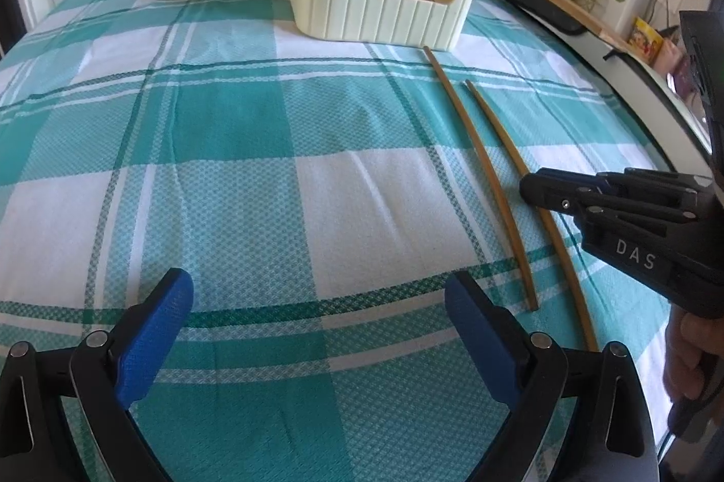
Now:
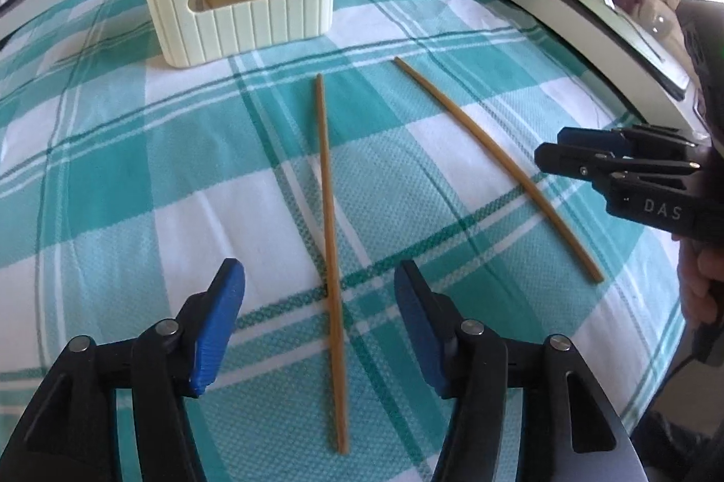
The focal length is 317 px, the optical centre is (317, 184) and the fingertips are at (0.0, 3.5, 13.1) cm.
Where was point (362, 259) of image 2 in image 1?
[506, 250]
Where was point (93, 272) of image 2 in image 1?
[204, 206]
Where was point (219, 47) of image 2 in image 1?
[359, 29]
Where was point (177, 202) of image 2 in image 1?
[325, 155]
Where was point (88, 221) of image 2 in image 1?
[202, 149]
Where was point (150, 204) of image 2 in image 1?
[289, 150]
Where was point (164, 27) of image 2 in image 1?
out of view
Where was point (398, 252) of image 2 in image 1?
[531, 251]
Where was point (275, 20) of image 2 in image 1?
[416, 22]
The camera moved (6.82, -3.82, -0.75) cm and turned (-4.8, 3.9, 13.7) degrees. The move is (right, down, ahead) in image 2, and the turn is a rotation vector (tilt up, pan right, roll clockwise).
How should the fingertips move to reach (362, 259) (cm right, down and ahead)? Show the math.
Same point in image 1: (506, 250)
Lens distortion: too large to triangulate
Depth by eye ~ 15.3 cm
Right of the camera = (x - centre x) * depth / focal length = (362 - 317) * 15.3 / 317 = 2.2 cm
Down from the camera = (y - centre y) * depth / focal length = (259 - 184) * 15.3 / 317 = 3.6 cm
Offset = (right, down, depth) - fingertips = (2.2, 3.6, 15.3) - (0.0, 3.5, 13.1) = (2.2, 0.1, 2.2) cm
Would the fingertips close on that exact spot? no
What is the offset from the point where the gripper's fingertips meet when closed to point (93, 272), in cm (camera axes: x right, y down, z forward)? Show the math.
Same point in image 1: (204, 206)
Lens distortion: too large to triangulate
Depth by eye ~ 14.1 cm
Right of the camera ~ -12.6 cm
Down from the camera ~ 4.9 cm
Offset = (right, down, depth) - fingertips = (-12.6, 4.9, 14.1) - (0.0, 3.5, 13.1) = (-12.6, 1.4, 1.0) cm
Would the fingertips close on that exact spot? no
